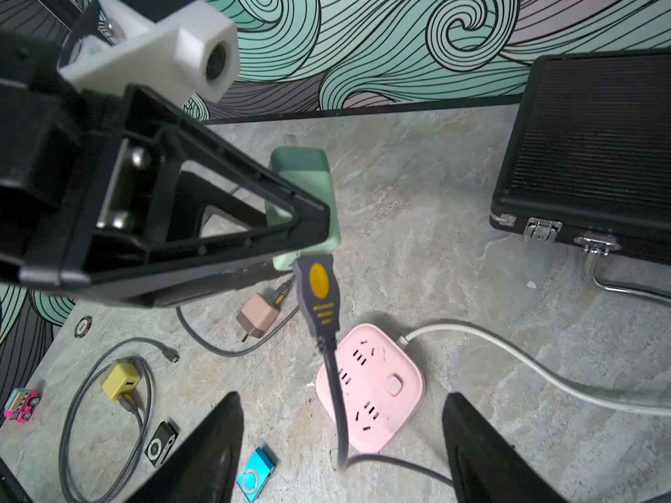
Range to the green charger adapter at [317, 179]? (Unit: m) 0.128m
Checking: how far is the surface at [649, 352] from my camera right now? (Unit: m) 0.253m
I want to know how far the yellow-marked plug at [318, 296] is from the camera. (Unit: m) 0.130m
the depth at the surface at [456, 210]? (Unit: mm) 376mm
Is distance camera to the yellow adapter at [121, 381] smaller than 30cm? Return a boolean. false
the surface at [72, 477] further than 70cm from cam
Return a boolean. false
